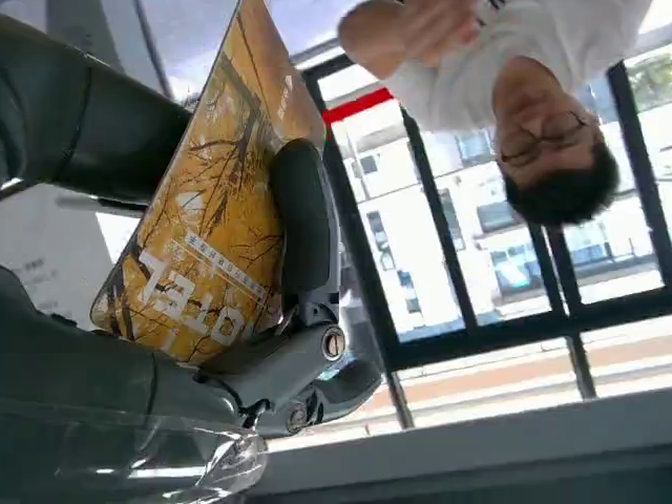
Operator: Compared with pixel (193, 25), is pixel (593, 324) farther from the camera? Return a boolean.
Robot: true
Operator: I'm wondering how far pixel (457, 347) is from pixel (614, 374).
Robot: roughly 1.04 m
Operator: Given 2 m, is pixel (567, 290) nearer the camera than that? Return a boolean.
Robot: false
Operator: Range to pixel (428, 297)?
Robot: 3.54 m, roughly.
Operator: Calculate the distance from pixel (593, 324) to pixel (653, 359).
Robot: ~0.49 m
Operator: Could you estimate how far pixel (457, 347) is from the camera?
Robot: It's about 3.43 m away.
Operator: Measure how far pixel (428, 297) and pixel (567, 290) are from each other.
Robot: Looks like 0.93 m.
